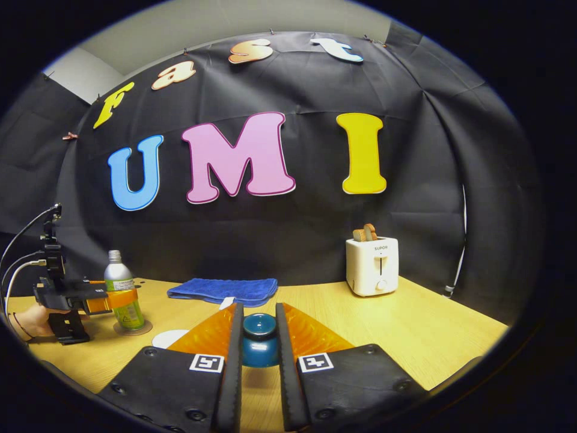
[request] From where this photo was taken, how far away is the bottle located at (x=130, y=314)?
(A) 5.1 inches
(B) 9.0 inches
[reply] B
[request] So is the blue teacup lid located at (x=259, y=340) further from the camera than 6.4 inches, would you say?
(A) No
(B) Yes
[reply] A
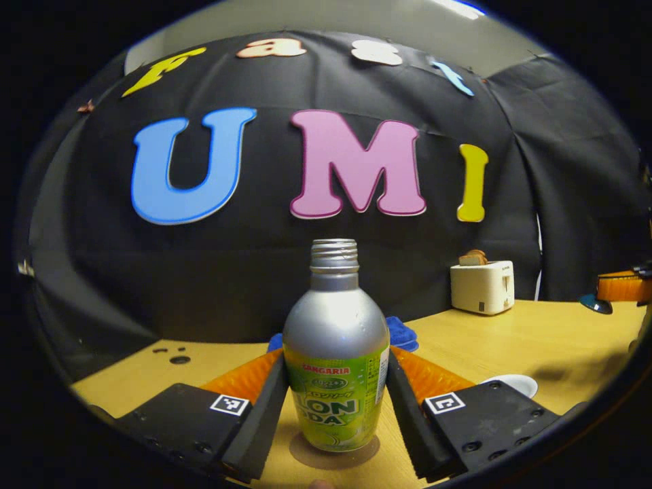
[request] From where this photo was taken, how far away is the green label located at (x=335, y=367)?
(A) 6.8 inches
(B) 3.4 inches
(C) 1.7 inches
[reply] B
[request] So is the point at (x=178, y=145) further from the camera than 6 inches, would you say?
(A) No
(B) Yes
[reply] B
